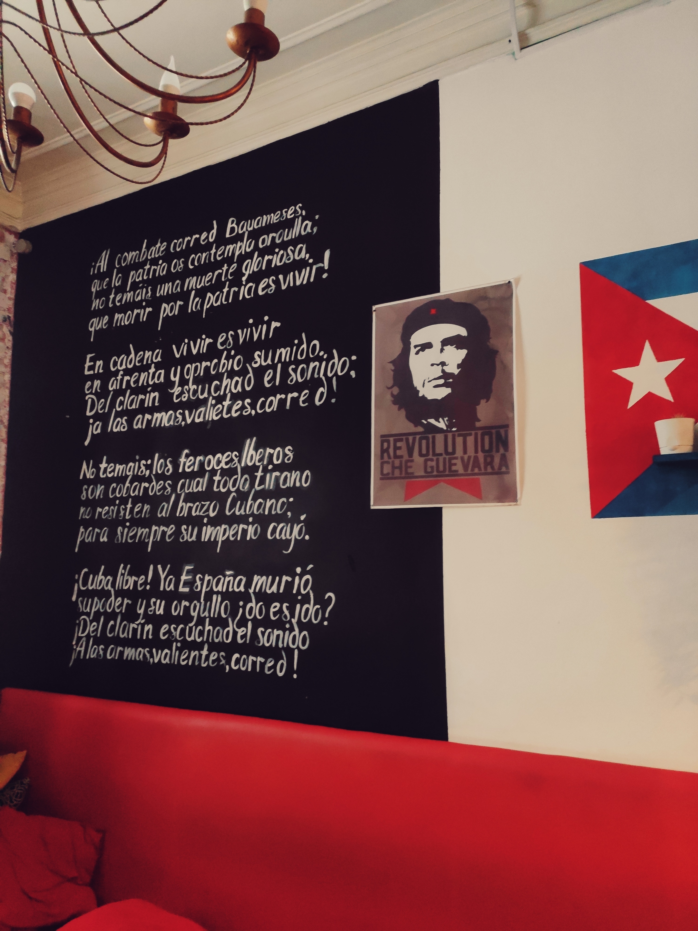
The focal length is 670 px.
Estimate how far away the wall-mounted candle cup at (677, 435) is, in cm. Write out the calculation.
Edge pixels: (654, 424), (694, 424)
True size ≈ 9.0 cm
Size in the image = 694 - 654 = 40 px
Depth = focal length × true size / size in the image = 670 × 9.0 / 40 = 150.8 cm
